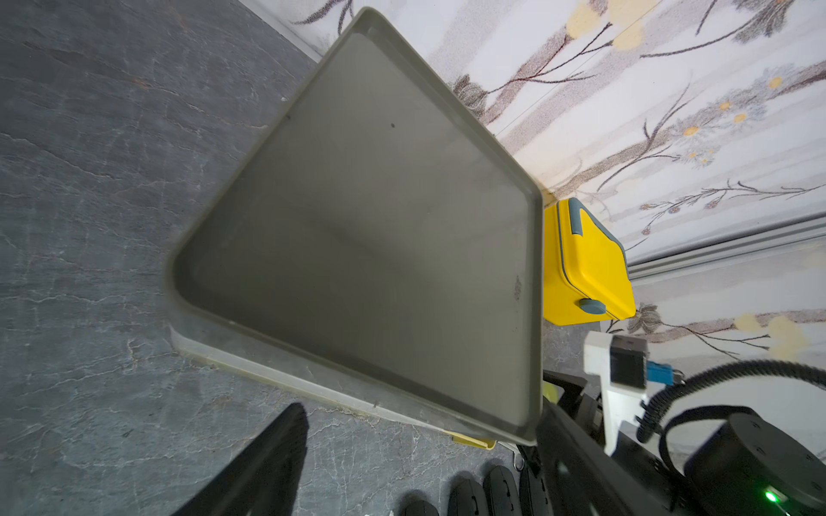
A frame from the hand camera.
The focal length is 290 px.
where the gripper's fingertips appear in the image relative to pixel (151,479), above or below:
above
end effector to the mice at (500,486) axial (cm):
15.5
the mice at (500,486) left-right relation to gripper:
right
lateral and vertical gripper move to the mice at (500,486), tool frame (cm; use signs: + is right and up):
11.1, -35.5
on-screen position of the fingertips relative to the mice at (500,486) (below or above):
above
